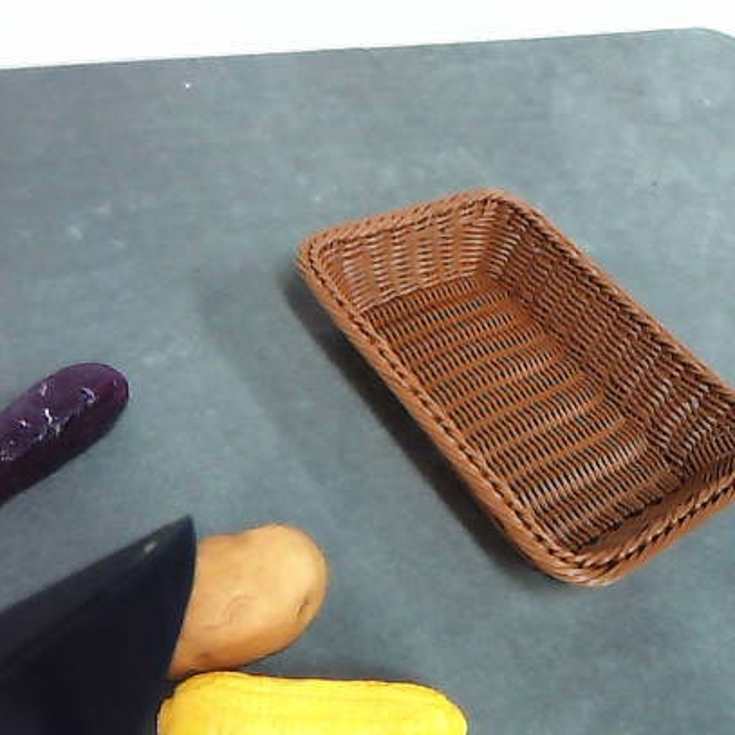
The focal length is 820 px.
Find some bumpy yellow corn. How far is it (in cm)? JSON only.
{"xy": [230, 725], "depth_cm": 34.1}
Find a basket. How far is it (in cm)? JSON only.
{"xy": [578, 419], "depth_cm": 55.1}
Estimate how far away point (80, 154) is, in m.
0.637
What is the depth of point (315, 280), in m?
0.516
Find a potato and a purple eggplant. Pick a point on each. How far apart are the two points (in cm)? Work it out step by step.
Potato: at (262, 576), depth ≈ 37.4 cm
Purple eggplant: at (69, 409), depth ≈ 43.9 cm
Difference in the image plane ≈ 14.0 cm
Depth difference = 43.9 - 37.4 = 6.5 cm
Total distance = sqrt(difference in the image plane^2 + depth difference^2) = sqrt(14.0^2 + 6.5^2) = 15.4 cm
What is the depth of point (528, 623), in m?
0.452
